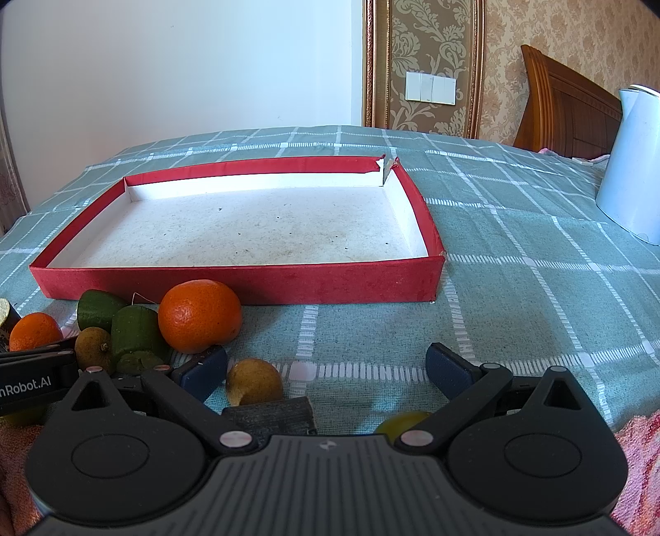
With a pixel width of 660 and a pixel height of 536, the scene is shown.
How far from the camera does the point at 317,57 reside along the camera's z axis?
0.73 m

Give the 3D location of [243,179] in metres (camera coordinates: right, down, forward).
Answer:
(-0.092, -0.104, 0.318)

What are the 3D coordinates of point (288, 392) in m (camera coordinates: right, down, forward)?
(-0.019, 0.056, 0.139)

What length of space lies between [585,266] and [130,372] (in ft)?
1.20

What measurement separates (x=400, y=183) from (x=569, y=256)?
0.19 metres

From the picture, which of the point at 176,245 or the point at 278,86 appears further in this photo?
the point at 278,86

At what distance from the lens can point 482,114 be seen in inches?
34.66

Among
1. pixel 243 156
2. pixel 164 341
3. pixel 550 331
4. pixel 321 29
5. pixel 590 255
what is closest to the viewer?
pixel 164 341

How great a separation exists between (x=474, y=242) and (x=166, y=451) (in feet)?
0.86

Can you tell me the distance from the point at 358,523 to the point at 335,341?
0.13 m

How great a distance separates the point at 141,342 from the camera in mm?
130

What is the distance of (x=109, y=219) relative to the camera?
27.8cm

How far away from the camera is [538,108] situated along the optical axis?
0.77 m

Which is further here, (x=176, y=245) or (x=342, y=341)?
(x=176, y=245)

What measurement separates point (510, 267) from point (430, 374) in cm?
13.7

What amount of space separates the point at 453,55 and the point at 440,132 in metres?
0.27

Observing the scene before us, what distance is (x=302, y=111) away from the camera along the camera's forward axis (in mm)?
816

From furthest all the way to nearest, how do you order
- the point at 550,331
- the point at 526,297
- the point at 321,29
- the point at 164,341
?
the point at 321,29
the point at 526,297
the point at 550,331
the point at 164,341

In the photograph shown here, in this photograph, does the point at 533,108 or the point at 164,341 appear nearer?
the point at 164,341

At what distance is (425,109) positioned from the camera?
79.6 cm

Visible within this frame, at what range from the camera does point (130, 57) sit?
0.58 meters

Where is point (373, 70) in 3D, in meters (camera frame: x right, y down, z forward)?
(0.125, -0.552, 0.696)

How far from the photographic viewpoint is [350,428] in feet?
0.41
